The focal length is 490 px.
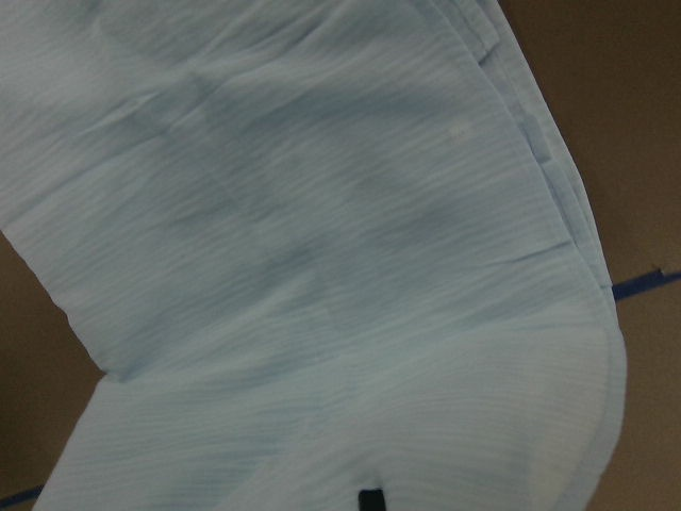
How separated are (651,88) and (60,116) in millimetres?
357

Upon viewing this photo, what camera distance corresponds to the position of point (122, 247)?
0.332m

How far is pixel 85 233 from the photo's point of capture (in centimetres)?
33.7

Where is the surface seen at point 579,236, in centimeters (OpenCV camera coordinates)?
(13.5, -1.0, 28.0)

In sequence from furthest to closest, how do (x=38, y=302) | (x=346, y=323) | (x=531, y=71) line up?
(x=38, y=302) → (x=346, y=323) → (x=531, y=71)

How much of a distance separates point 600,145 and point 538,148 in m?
0.032

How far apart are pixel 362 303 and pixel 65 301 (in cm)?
22.0

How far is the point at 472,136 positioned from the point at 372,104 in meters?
0.059

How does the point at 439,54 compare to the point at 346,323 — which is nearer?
the point at 439,54

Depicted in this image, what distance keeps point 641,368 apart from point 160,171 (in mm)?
307

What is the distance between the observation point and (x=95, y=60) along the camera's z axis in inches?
12.28

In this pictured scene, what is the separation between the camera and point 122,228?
33.0cm

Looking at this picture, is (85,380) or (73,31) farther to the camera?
(85,380)

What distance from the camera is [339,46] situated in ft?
0.898

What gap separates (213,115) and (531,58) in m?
0.184

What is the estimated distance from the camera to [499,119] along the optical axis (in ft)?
0.889

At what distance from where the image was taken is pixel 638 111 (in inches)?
10.21

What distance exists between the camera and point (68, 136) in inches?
12.98

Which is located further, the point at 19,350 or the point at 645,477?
the point at 19,350

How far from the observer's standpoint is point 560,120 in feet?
0.880

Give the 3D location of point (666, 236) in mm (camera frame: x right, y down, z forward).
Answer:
(180, -9, 271)

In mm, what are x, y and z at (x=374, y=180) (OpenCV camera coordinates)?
(19, -43, 286)

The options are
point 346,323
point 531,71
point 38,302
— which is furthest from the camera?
point 38,302
